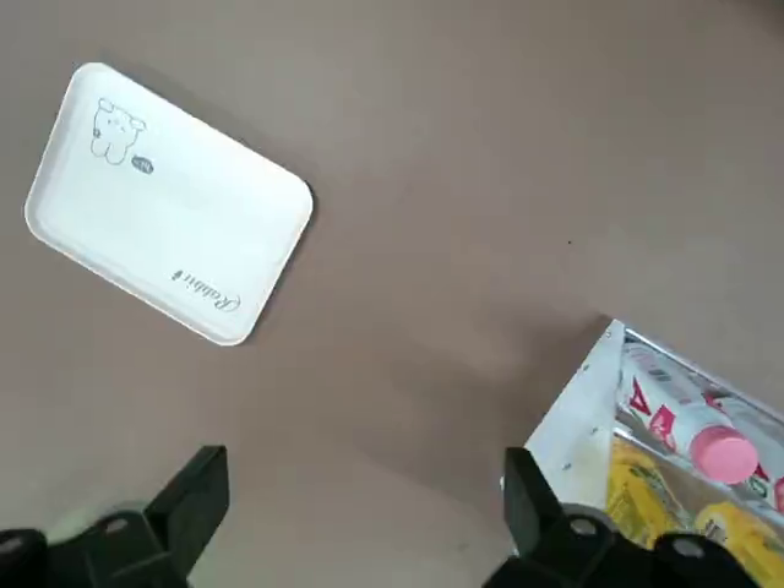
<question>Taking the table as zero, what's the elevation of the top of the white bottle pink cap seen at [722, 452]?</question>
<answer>20.0 centimeters</answer>
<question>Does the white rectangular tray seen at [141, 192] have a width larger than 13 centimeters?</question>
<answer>yes</answer>
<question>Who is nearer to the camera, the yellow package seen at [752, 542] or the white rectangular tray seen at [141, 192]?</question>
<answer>the yellow package</answer>
